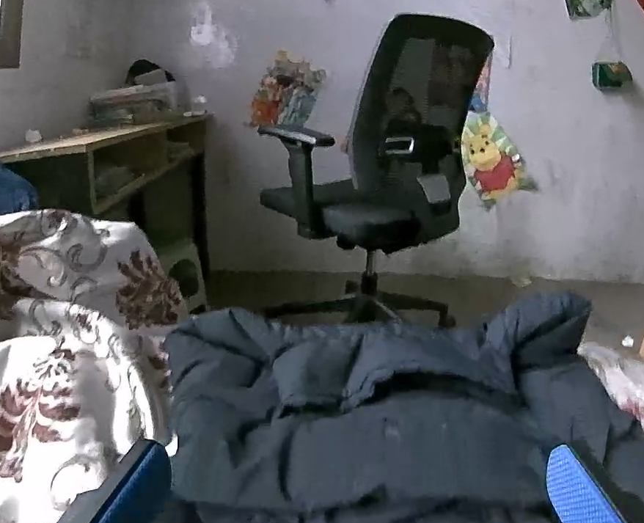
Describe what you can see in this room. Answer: A black office chair with a mesh back stands near a worn, pale wall that has colorful pictures stuck on it. A wooden desk with things on top is on the left. In the foreground there is a dark puffy garment next to a white fabric with a brown floral pattern.
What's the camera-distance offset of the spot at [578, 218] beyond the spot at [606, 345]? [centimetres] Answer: Along the optical axis, the spot at [578, 218] is offset behind the spot at [606, 345] by 46.7 centimetres.
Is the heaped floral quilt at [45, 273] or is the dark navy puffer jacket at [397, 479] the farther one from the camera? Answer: Between the heaped floral quilt at [45, 273] and the dark navy puffer jacket at [397, 479], the greater distance from the camera belongs to the heaped floral quilt.
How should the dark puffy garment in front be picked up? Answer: Pinch a thick fold of the fabric firmly and lift it slowly so it doesn't drag the patterned cloth along.
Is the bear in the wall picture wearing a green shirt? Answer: No, its shirt is red.
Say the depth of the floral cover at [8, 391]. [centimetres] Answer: Relative to the camera, the floral cover at [8, 391] sits at a depth of 42.2 centimetres.
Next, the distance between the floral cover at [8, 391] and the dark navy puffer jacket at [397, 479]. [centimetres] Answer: The straight-line distance between the floral cover at [8, 391] and the dark navy puffer jacket at [397, 479] is 44.8 centimetres.
